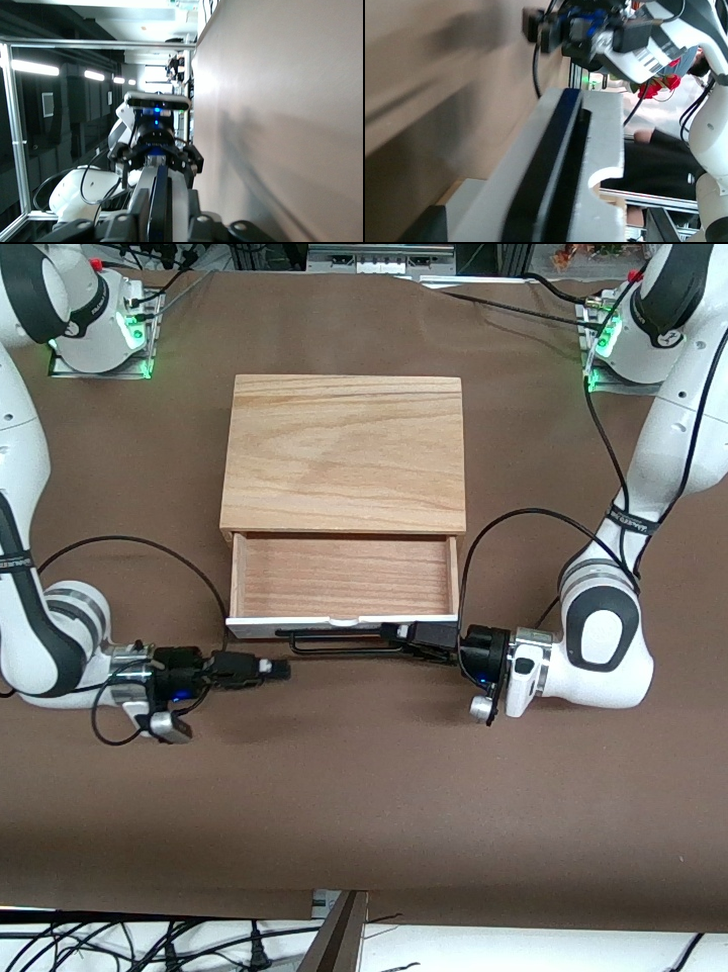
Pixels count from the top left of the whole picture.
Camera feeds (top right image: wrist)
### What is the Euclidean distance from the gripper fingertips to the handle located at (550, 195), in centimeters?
1.2 centimeters

